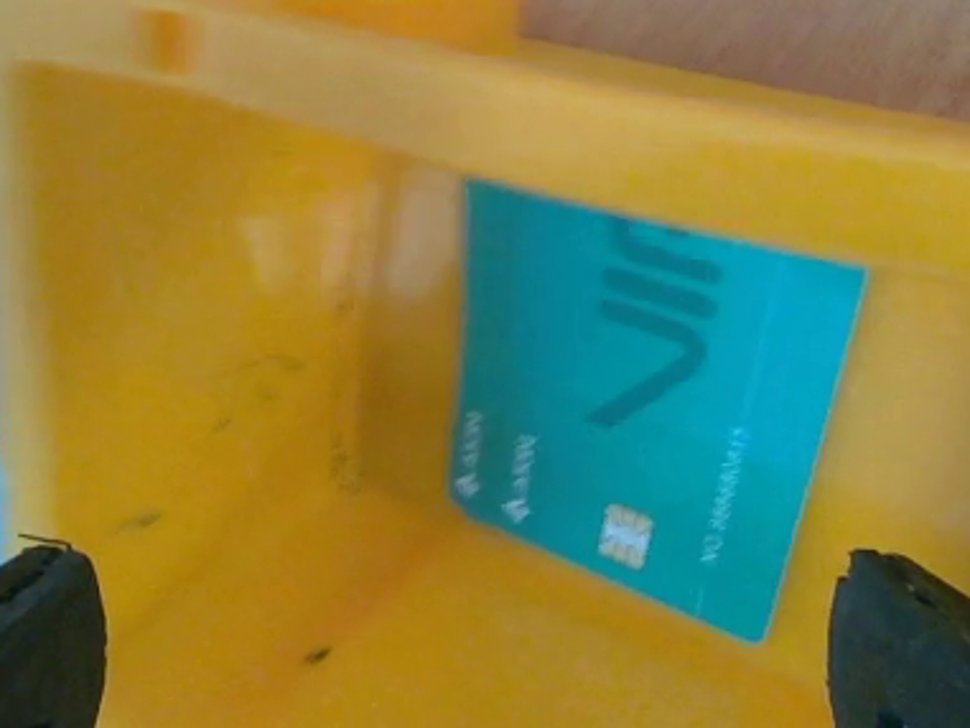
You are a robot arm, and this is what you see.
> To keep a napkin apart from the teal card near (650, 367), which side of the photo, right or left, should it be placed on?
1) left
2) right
1) left
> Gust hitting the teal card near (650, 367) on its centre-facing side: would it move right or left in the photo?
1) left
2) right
2) right
